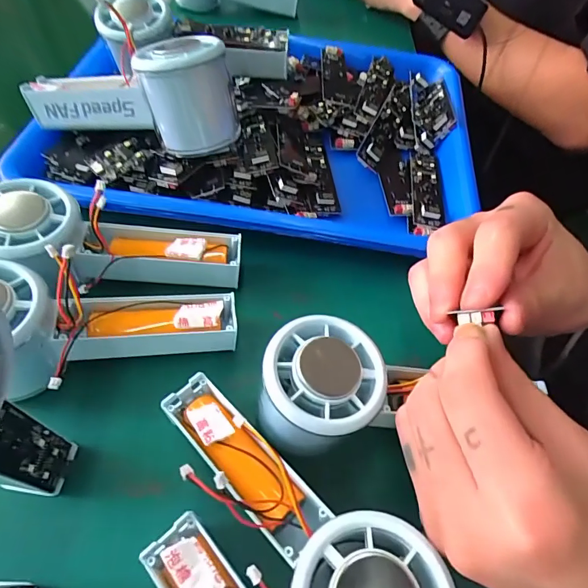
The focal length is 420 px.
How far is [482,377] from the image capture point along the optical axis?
0.478 ft

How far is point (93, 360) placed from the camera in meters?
0.235

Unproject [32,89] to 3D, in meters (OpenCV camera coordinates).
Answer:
(-0.183, -0.143, 0.291)

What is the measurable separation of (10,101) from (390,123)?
3.433ft

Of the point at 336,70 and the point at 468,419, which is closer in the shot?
the point at 468,419

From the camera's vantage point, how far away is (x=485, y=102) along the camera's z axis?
0.465m

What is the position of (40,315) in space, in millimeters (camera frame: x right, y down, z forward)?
(-125, 11, 205)

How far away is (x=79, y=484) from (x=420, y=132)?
35.1 cm

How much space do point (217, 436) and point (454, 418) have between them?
109 mm

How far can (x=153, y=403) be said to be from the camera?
0.767 ft

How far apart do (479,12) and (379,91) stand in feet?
0.490

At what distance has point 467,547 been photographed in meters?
0.136

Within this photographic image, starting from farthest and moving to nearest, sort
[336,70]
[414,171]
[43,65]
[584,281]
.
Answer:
[43,65] → [336,70] → [414,171] → [584,281]

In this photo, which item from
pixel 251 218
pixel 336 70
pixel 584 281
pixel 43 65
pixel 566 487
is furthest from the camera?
pixel 43 65

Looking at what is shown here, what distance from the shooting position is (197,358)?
24.6 centimetres

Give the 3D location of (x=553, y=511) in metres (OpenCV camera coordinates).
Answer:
(0.076, 0.064, 0.122)

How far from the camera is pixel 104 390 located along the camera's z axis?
0.765 feet

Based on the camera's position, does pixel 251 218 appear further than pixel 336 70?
No

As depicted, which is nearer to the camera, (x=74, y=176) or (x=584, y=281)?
(x=584, y=281)

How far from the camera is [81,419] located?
0.227 meters

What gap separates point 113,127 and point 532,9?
47.1 centimetres

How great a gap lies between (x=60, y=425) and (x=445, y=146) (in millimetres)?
345

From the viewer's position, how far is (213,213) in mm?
270
